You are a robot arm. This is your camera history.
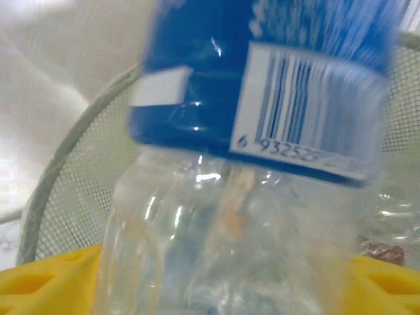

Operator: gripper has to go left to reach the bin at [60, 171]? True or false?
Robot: true
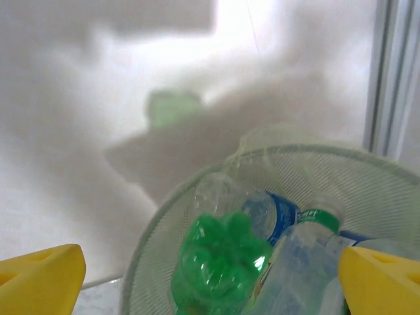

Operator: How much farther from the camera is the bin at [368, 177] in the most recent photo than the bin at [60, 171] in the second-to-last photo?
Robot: 9.0 cm
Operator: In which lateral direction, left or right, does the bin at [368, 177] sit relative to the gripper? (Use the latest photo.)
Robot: right
